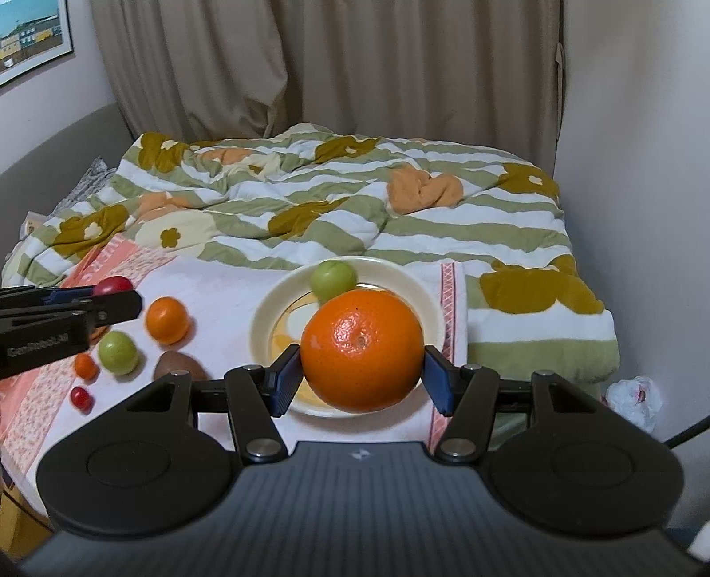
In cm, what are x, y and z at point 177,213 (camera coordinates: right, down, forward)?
(-53.9, -17.7, 86.5)

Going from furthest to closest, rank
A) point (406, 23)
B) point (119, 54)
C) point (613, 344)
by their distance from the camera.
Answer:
point (119, 54), point (406, 23), point (613, 344)

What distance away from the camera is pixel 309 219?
79.9 centimetres

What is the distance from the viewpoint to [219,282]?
0.435 metres

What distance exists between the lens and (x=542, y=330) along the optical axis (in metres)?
0.442

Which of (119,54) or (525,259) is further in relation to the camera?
(119,54)

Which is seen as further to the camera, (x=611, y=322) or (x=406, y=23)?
(x=406, y=23)

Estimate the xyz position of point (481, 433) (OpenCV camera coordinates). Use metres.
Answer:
(0.026, 0.034, 0.062)

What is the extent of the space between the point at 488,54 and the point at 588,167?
1.988ft

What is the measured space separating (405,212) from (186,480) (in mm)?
843

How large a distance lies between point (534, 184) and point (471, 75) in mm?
551

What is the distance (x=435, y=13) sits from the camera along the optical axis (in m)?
0.937

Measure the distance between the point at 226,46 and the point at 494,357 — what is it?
1433mm

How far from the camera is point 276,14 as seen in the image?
1006 mm

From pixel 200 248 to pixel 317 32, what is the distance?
3.144ft

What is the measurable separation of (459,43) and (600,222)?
83.2cm

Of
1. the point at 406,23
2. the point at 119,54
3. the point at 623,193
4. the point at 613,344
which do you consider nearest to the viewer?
the point at 613,344

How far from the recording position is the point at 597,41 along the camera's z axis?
0.587 m

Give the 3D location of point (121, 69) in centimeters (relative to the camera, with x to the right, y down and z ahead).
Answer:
(-125.3, -107.2, 114.8)

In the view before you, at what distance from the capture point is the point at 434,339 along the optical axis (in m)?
0.309

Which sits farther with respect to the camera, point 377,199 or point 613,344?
point 377,199

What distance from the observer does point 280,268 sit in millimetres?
671

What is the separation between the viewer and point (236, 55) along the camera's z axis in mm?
1081
